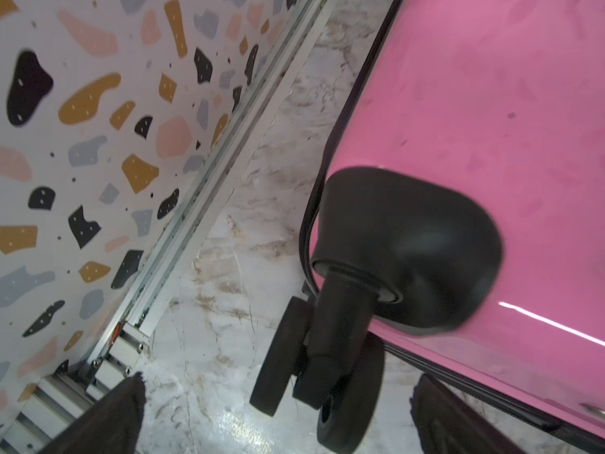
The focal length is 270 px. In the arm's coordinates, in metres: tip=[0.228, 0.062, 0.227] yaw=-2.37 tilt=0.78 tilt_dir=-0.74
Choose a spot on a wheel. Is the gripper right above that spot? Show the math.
Wheel: pixel (346, 412)
Going straight down, the gripper lands at: (284, 373)
Gap right in the image ≈ 0.026 m
Gap up in the image ≈ -0.014 m
Image right, in the arm's axes = (cos(yaw), sin(yaw)) = (cos(-2.37), sin(-2.37)) = (-0.717, -0.697)
Image up, in the arm's axes = (-sin(yaw), cos(yaw)) = (0.697, -0.717)
Move = gap right × image right + gap up × image up = 0.026 × (-0.717, -0.697) + (-0.014) × (0.697, -0.717) = (-0.028, -0.008) m
New position = tip + move = (0.228, 0.062) + (-0.028, -0.008) = (0.200, 0.054) m
Length of the move = √((-0.028)² + (-0.008)²) = 0.029 m
Lined up (within 0.02 m)? 0.029 ≥ 0.02, so no
